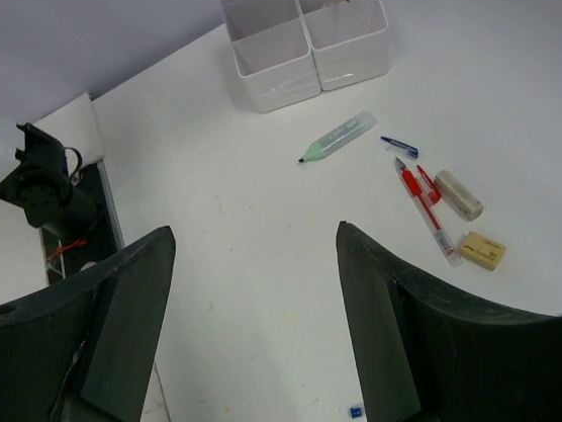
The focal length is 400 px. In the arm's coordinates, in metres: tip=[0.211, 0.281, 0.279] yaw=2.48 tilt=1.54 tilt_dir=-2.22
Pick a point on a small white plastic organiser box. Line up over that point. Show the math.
Small white plastic organiser box: at (292, 68)
Spot straight below the gripper: (348, 379)
Error right in the picture ≈ -0.016 m
Error up in the picture ≈ 0.335 m
Picture right, in the arm's axes = (cos(yaw), sin(yaw)) = (cos(2.48), sin(2.48)) = (-0.789, 0.614)
Picture up, in the arm's axes = (-sin(yaw), cos(yaw)) = (-0.614, -0.789)
Move = error right * picture right + error up * picture up = -0.016 * (-0.789, 0.614) + 0.335 * (-0.614, -0.789) = (-0.193, -0.274) m
Target = tip + move = (0.211, 0.281) + (-0.193, -0.274) = (0.018, 0.007) m
Distance to move = sqrt((-0.193)^2 + (-0.274)^2) = 0.335 m
Lined up to begin with (within 0.02 m)? 0.335 >= 0.02, so no
